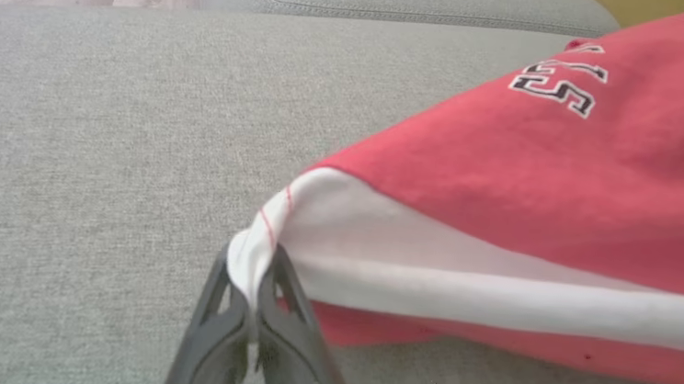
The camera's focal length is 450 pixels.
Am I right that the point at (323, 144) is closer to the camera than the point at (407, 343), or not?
No
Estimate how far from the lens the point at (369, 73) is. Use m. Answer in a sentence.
I'd estimate 0.271 m.
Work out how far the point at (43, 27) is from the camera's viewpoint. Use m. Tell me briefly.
0.260 m from the camera.
